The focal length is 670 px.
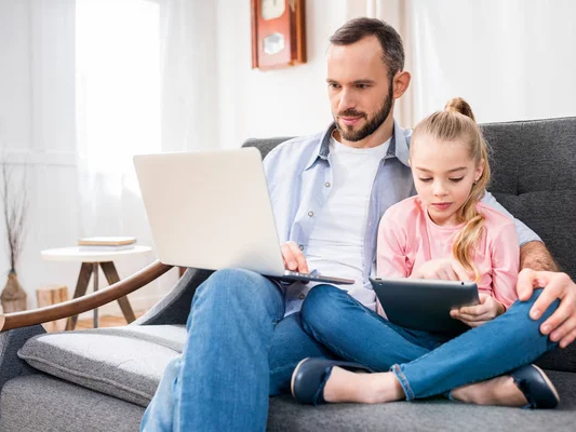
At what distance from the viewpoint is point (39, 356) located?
5.09ft

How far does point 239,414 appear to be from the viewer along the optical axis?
102cm

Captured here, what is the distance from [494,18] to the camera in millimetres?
2803

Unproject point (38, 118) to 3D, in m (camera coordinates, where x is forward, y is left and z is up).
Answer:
(3.40, 1.27, 0.50)

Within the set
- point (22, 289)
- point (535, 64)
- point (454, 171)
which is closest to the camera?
point (454, 171)

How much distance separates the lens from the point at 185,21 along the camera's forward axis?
3.98 m

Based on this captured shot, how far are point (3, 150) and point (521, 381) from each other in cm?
289

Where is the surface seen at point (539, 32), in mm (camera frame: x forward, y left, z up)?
(2661, -1002, 729)

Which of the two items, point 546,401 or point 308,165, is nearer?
point 546,401

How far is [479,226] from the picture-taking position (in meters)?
1.28

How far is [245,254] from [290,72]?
2.66 metres

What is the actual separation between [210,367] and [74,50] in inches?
115

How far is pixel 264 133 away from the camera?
12.9 feet

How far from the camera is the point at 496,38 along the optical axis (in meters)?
2.80

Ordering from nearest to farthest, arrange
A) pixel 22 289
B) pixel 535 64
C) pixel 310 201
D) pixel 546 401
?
pixel 546 401 → pixel 310 201 → pixel 535 64 → pixel 22 289

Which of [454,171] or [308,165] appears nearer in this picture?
[454,171]

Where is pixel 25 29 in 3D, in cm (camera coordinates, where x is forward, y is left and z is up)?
(336, 132, 94)

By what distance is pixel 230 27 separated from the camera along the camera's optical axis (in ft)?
13.4

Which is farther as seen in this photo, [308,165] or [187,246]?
[308,165]

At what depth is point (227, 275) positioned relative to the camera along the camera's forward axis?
1162mm

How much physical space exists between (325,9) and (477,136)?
2.40 m

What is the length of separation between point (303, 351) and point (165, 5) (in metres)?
3.13

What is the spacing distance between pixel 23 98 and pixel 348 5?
1.68 metres
